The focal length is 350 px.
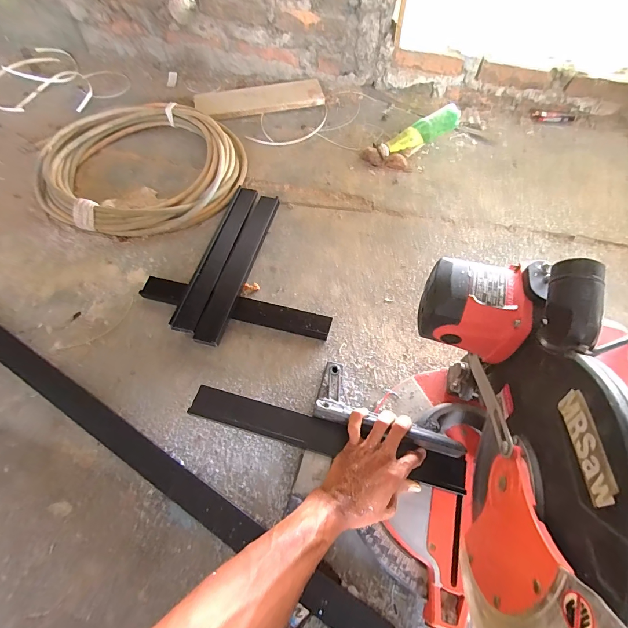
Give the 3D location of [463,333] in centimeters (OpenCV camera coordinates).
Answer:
(17.0, 2.2, 39.7)

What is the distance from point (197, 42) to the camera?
0.968m

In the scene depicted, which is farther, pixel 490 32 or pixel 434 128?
pixel 490 32

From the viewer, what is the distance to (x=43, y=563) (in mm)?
482

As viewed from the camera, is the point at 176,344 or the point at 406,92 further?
the point at 406,92

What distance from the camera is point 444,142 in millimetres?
899

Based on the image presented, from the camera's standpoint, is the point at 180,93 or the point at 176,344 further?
the point at 180,93

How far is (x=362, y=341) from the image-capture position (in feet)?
2.137

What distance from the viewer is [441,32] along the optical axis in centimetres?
91.6

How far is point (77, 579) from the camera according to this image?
0.476m

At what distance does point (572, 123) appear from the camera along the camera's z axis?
3.082ft

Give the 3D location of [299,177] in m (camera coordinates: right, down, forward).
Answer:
(-0.036, -0.329, 0.841)

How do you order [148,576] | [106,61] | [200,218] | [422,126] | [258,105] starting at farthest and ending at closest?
[106,61]
[258,105]
[422,126]
[200,218]
[148,576]

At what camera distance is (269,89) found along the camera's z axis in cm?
93.0

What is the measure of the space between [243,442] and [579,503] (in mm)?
448

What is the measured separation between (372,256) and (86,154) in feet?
2.369

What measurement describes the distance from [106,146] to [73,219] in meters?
0.244

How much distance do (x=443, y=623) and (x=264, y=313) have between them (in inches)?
20.00

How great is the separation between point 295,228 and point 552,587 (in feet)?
2.252

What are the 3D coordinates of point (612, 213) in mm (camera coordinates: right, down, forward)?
(681, -230, 796)

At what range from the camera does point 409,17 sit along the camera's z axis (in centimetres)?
85.3

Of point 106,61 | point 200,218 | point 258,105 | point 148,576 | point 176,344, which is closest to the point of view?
point 148,576

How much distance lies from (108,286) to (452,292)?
648 millimetres
